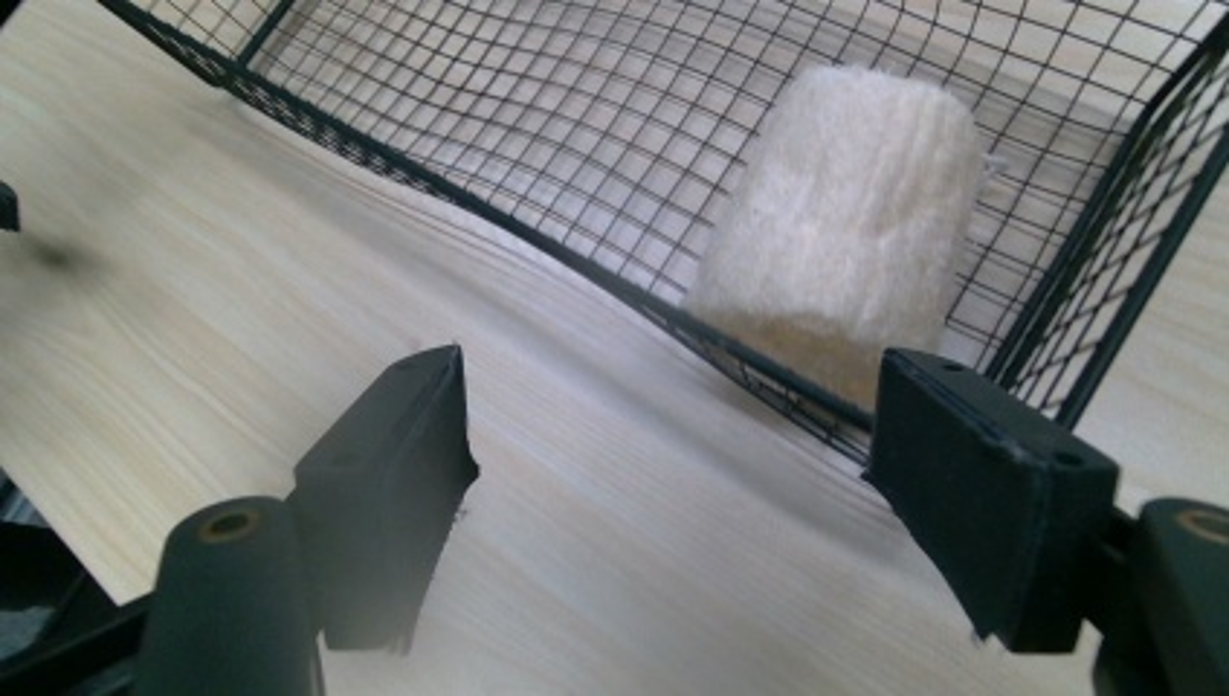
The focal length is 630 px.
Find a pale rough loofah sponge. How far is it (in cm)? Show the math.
Location: (824, 279)
Endpoints: (746, 177), (952, 270)
Size in the image = √((952 − 746)² + (270 − 177)²) = 226 px
Real size ≈ 5.6 cm
Distance from the camera = focal length × real size / size in the image = 630 × 5.6 / 226 = 15.6 cm
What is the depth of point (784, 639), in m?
0.183
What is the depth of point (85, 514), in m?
0.267
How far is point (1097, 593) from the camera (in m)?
0.066
